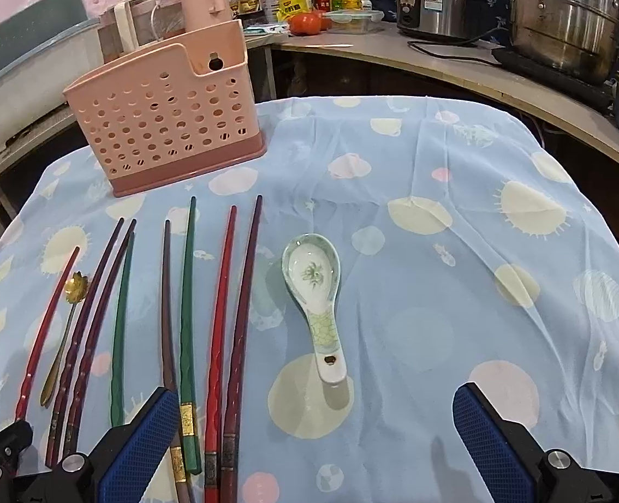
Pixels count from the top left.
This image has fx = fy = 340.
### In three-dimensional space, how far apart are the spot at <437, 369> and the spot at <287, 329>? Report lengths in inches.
3.6 inches

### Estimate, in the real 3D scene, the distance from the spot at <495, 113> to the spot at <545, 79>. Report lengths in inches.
13.6 inches

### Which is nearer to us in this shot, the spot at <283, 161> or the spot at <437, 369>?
The spot at <437, 369>

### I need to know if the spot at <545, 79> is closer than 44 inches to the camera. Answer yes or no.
Yes

